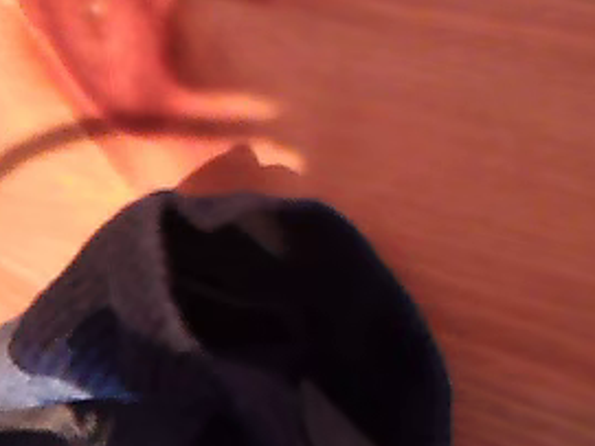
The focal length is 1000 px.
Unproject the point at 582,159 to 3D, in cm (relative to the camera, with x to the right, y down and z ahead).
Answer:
(4.2, -0.9, 14.8)

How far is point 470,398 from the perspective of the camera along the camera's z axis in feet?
0.507

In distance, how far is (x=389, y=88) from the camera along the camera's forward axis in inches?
6.14

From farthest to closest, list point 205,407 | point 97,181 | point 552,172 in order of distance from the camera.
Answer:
point 97,181, point 552,172, point 205,407

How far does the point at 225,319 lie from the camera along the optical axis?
0.413ft

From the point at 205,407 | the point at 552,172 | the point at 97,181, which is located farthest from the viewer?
the point at 97,181

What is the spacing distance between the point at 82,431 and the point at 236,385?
41 millimetres

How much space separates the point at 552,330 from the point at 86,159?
8.2 centimetres

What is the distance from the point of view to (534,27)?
0.491 ft

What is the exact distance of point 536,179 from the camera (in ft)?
0.493

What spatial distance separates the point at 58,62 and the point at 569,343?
9.6cm

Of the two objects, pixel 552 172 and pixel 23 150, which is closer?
pixel 552 172

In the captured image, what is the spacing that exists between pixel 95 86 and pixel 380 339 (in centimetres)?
6.9

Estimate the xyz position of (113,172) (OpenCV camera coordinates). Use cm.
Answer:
(-3.2, -0.9, 17.0)

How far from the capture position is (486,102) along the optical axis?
0.499 ft

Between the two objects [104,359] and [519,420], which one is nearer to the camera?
[104,359]

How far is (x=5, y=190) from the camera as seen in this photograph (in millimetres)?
176

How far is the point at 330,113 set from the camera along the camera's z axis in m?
0.159

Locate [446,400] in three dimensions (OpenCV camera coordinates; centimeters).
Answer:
(2.2, 2.6, 14.9)

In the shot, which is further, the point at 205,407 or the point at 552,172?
the point at 552,172

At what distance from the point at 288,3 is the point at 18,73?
0.051 m

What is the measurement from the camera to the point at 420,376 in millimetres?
141
